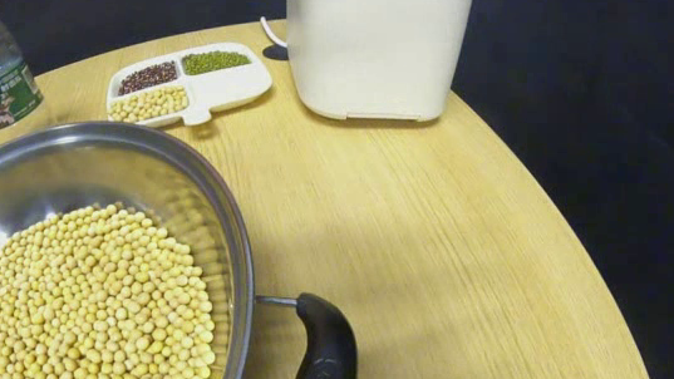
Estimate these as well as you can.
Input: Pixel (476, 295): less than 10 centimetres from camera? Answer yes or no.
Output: No.
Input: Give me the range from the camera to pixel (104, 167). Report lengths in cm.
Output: 23 centimetres.
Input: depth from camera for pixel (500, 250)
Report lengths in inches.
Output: 10 inches.
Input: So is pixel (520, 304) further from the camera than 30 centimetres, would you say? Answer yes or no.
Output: No.
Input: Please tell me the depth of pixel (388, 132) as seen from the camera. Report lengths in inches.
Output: 13 inches.
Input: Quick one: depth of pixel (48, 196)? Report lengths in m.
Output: 0.23 metres.
